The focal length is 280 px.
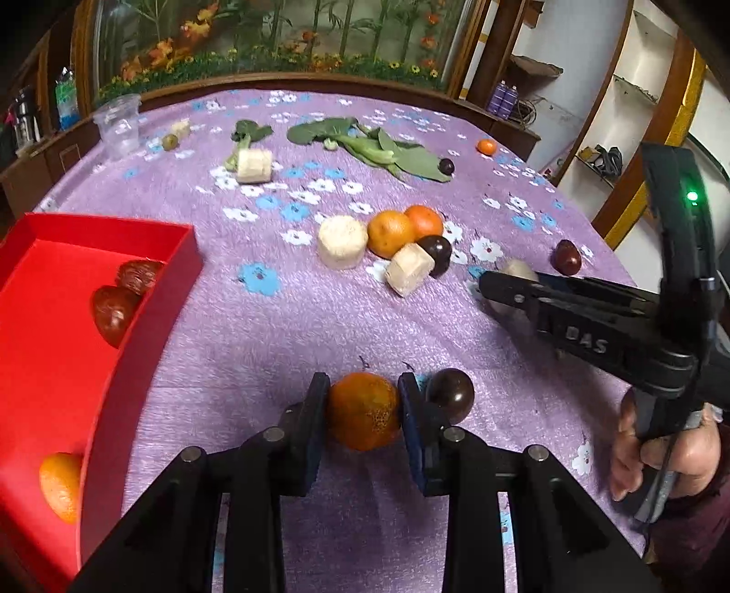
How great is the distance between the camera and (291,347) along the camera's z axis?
13.9cm

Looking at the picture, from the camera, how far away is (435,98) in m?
1.091

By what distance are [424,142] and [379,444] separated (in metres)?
0.441

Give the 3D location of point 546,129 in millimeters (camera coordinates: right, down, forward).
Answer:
(1092, -1069, 1161)

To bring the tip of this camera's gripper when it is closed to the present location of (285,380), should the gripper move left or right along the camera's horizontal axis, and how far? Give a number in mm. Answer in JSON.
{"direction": "left", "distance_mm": 37}

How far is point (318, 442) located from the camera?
0.289ft

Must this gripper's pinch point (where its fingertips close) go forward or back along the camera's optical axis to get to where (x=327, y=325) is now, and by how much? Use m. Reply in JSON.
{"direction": "forward", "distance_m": 0.021}

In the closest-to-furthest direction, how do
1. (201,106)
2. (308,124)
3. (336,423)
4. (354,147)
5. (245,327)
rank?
(336,423) < (245,327) < (354,147) < (308,124) < (201,106)

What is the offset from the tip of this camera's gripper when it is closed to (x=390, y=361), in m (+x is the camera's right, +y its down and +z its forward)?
(0.014, -0.006, 0.015)

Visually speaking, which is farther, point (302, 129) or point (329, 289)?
point (302, 129)

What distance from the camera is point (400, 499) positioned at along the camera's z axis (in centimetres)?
10.3

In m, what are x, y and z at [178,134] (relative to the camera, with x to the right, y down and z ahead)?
(-0.258, -0.240, 0.269)

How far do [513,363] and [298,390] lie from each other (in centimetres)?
13.1

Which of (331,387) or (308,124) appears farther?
(308,124)

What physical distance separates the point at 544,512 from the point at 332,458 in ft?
0.294

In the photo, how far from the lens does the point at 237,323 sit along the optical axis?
0.141 meters

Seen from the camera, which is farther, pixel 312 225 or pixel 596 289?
pixel 312 225

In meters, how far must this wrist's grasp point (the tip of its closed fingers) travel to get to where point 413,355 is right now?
0.035

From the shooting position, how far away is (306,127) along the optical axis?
31.2 cm

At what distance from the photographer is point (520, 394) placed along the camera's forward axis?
14.6 centimetres

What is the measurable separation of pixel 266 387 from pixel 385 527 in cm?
8.5

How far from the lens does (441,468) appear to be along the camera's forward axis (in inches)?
2.74

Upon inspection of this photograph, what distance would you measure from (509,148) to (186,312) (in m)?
1.732

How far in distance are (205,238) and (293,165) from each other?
134 mm

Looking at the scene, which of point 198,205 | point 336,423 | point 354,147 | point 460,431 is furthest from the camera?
point 354,147

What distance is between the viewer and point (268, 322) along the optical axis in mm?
145

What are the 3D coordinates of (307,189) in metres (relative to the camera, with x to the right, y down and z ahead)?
(-0.050, -0.104, 0.230)
